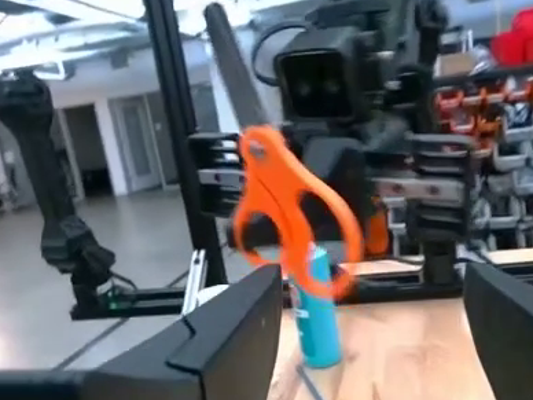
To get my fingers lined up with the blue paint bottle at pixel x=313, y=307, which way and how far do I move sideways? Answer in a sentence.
In the left-right direction, the blue paint bottle at pixel x=313, y=307 is displaced from the claw by 2.8 centimetres left.

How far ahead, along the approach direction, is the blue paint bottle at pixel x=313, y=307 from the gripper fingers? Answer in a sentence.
In the pointing direction, the distance still to close between the jaws and the blue paint bottle at pixel x=313, y=307 is 33.7 centimetres.

